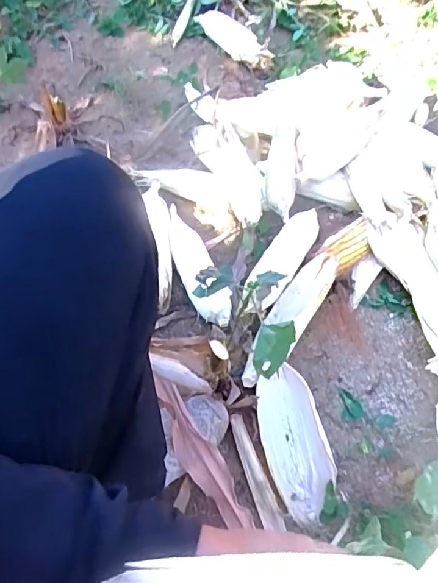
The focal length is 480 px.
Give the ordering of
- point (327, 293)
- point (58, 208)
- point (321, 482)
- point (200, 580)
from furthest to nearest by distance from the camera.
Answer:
point (327, 293)
point (321, 482)
point (58, 208)
point (200, 580)

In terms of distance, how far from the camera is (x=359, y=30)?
3.733 feet

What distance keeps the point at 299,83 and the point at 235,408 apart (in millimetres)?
631

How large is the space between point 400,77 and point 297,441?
32.71 inches

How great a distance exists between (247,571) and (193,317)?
19.32 inches

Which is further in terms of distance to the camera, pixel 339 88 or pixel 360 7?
pixel 360 7

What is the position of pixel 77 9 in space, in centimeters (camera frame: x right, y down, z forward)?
(-33.7, -67.4, 113.4)

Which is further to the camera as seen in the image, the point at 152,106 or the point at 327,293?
the point at 152,106

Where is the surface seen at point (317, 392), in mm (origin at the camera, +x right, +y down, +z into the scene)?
(141, 145, 682)

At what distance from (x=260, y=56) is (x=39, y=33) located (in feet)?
1.68

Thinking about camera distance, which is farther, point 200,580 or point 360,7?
point 360,7

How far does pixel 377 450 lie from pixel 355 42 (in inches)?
36.57

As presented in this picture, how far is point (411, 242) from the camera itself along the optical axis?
0.73m

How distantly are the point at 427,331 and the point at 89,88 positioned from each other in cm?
79.6

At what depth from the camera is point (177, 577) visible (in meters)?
0.25

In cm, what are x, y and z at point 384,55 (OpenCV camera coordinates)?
(38.2, -54.6, 110.0)

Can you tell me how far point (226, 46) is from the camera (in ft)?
3.51

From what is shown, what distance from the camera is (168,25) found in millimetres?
1092

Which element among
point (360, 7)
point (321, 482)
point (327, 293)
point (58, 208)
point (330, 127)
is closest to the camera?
point (58, 208)

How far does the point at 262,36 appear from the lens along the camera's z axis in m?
1.02

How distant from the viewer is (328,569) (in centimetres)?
26.3

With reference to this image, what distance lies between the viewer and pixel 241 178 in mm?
808

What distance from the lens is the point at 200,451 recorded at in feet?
1.86
